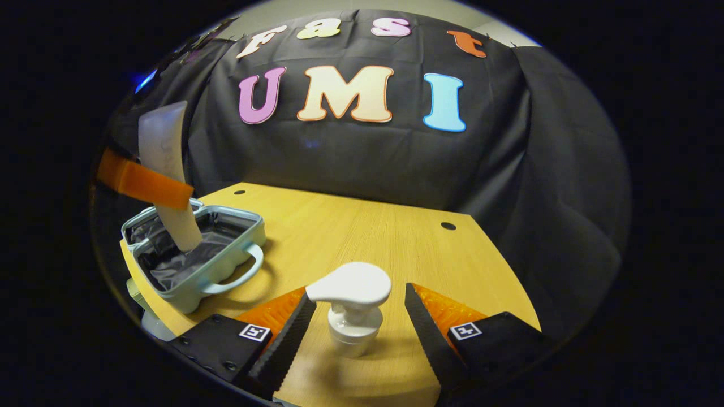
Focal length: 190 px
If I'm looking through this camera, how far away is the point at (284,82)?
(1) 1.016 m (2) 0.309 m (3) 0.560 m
(3)
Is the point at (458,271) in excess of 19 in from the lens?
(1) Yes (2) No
(2)
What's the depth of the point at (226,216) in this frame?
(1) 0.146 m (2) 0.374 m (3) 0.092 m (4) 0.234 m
(2)
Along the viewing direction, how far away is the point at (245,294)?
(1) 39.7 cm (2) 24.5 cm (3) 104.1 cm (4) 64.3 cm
(2)
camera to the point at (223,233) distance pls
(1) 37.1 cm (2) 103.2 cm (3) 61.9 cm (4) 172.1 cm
(1)
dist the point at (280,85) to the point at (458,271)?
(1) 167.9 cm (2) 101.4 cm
(2)
